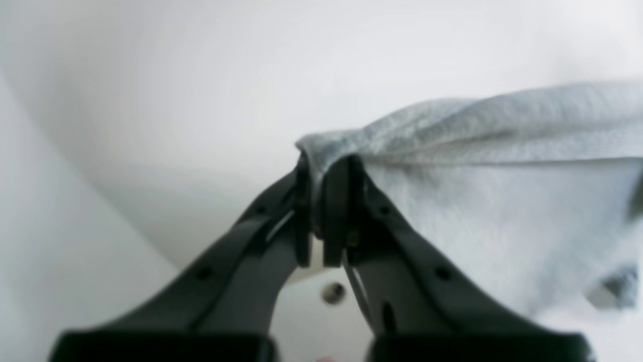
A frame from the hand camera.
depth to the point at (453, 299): 5.6 cm.
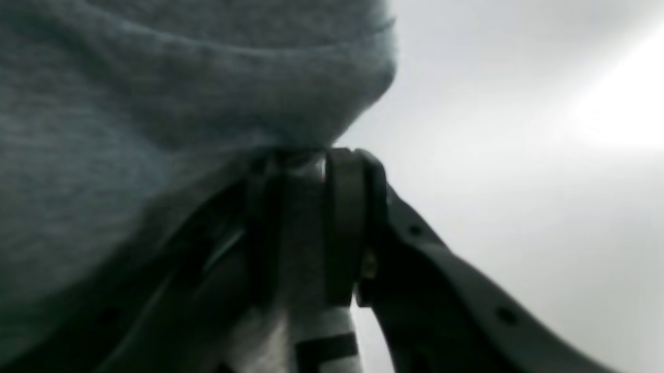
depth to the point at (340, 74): 10.8 cm.
